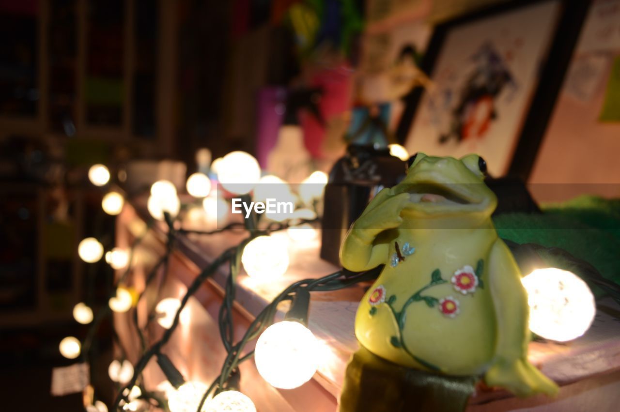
What would you say the width of the ceramic frog figurine is? -> 102 millimetres
For my lab report, what is the width of the glowing light bulb at x=558, y=304? -> 41 millimetres
